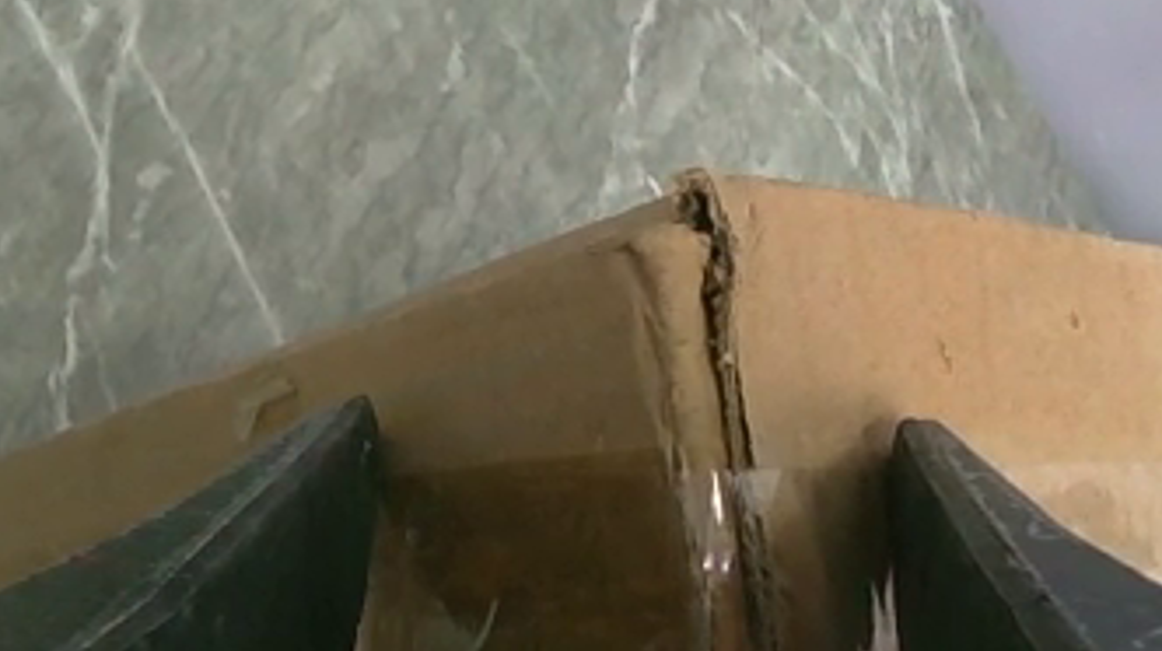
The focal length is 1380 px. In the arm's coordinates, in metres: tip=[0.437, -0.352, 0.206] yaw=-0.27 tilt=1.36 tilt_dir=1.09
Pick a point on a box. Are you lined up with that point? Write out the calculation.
Box: pixel (967, 344)
Going straight down, the gripper lands at: (627, 444)
Error right in the picture ≈ 0.030 m
Error up in the picture ≈ 0.014 m
Picture right, in the arm's axes = (cos(yaw), sin(yaw)) = (cos(-0.27), sin(-0.27)) = (0.964, -0.267)
Picture up, in the arm's axes = (-sin(yaw), cos(yaw)) = (0.267, 0.964)
Move = error right * picture right + error up * picture up = 0.030 * (0.964, -0.267) + 0.014 * (0.267, 0.964) = (0.033, 0.005) m
Target = tip + move = (0.437, -0.352) + (0.033, 0.005) = (0.470, -0.347) m
Length of the move = sqrt(0.033^2 + 0.005^2) = 0.033 m
Lined up (within 0.02 m)? 0.033 >= 0.02, so no
